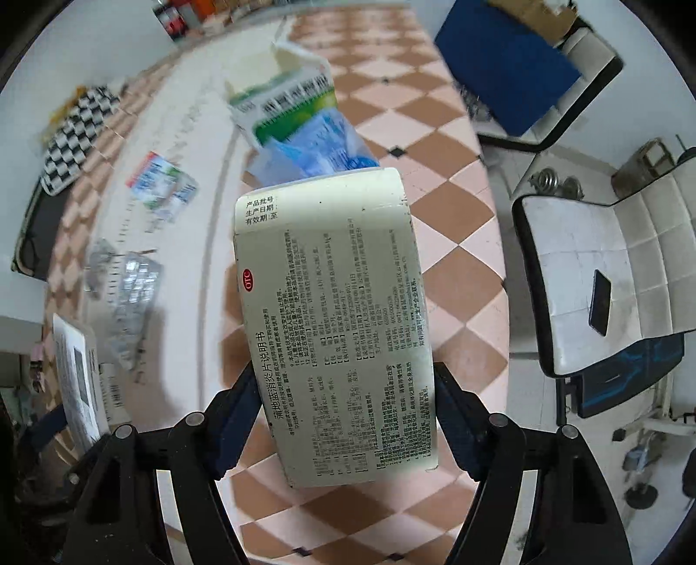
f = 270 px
**Is it the case that pixel column 221, row 92 is closer to the camera than pixel column 396, row 405? (Y/N)**
N

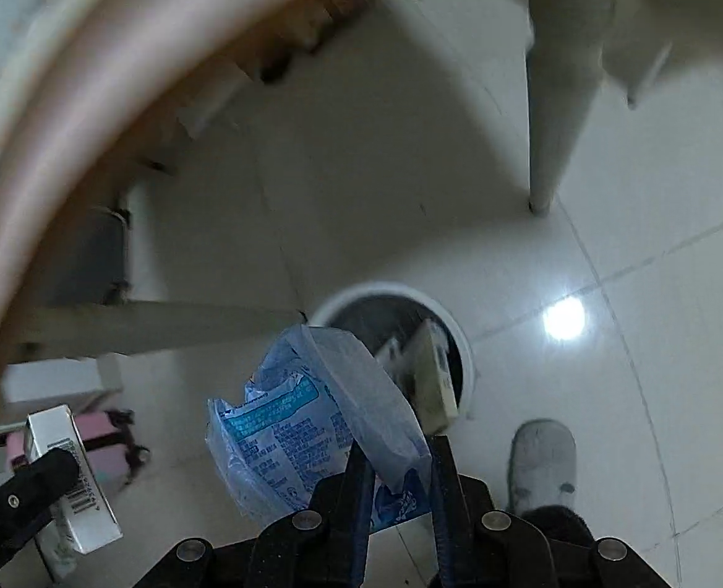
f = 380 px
**Is it the case that pixel column 489, row 411 is closer to the camera than pixel column 92, row 372? (Y/N)**
Y

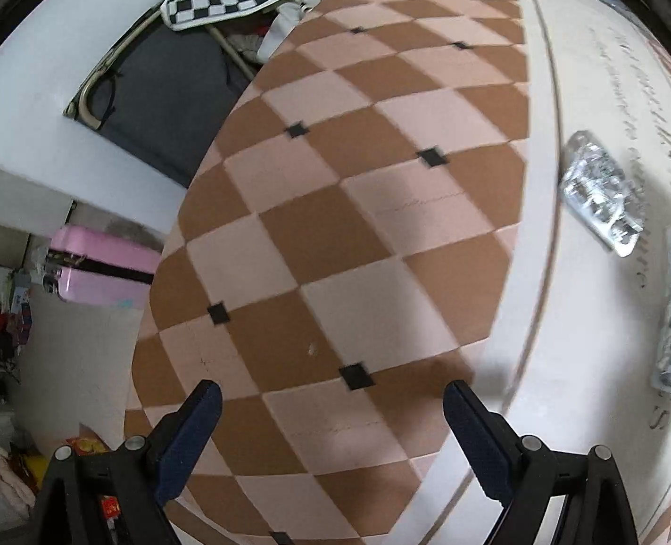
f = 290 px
**Is it the case that pixel column 402, row 335 is closer to the camera than pixel column 211, row 416? (Y/N)**
N

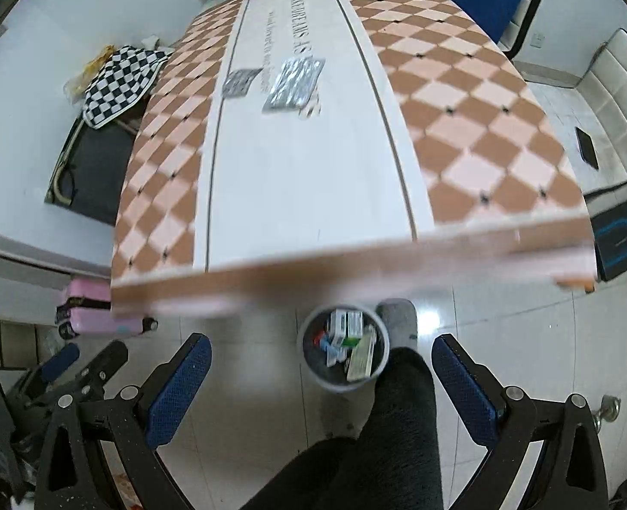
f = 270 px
**Is it the case that pixel column 128, row 191 is closer to the camera than pixel column 134, row 363? (Y/N)**
Y

